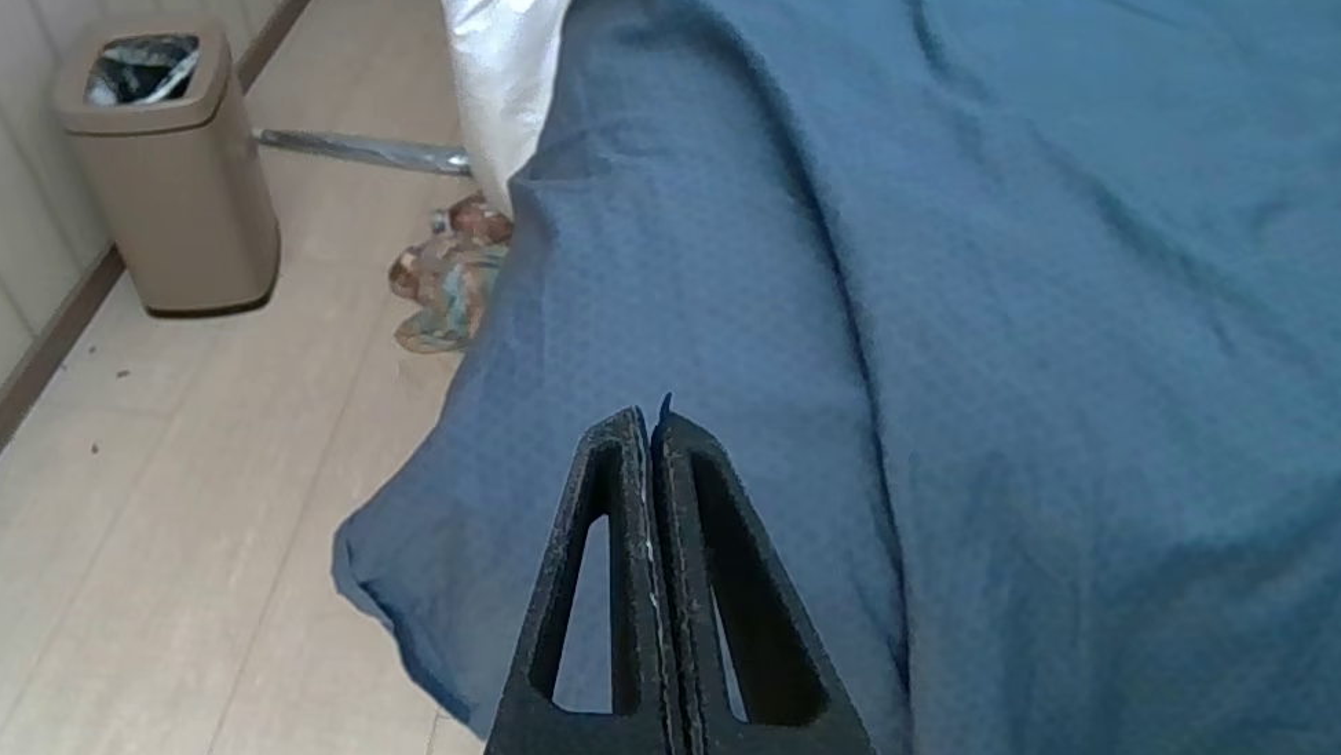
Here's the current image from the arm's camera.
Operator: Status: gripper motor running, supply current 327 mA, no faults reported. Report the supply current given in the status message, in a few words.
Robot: 327 mA
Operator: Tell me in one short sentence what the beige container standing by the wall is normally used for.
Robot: It is used for holding rubbish until it is thrown out.
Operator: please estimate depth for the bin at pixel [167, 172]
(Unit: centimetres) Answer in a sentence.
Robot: The bin at pixel [167, 172] sits about 109.7 centimeters away.
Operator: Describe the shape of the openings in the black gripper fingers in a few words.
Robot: Long, narrow and roughly triangular
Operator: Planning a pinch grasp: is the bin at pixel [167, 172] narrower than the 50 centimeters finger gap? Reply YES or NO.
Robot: YES
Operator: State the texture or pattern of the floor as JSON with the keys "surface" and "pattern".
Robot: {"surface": "floor", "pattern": "light wood-look planks"}
